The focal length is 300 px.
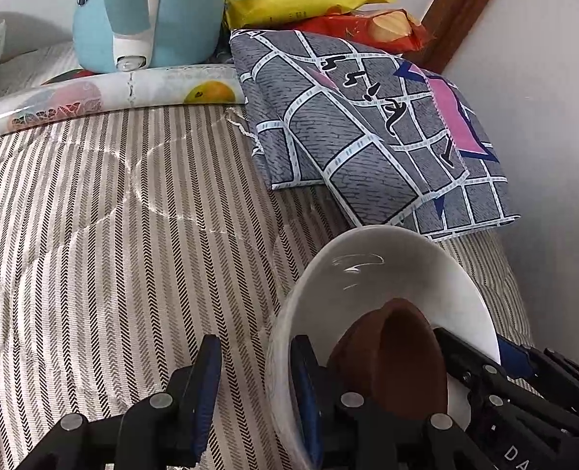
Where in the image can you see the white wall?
(553, 100)

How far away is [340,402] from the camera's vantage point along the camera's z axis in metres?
0.073

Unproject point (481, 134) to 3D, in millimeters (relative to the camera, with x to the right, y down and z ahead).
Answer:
(214, -116, 270)

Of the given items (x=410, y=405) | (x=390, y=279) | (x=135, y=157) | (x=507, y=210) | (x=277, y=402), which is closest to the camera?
(x=277, y=402)

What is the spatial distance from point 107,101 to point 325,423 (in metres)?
0.229

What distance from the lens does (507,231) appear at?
35.1 cm

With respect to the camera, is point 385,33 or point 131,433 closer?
point 131,433

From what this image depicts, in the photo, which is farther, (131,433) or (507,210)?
(507,210)

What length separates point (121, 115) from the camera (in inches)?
7.44

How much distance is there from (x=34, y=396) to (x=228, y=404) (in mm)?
99

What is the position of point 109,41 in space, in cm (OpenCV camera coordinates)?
(-13.2, -15.9, 16.8)

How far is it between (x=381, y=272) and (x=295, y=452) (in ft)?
0.312

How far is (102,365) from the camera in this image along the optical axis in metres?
0.109

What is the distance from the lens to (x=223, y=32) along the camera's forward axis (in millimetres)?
243

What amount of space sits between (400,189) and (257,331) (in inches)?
4.02

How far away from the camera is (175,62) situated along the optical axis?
21.1 cm

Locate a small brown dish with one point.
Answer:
[397, 358]

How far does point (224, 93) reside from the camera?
0.683 feet

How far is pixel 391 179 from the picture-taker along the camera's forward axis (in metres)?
0.145

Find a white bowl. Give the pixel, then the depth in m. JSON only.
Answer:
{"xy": [397, 271], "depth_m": 0.144}
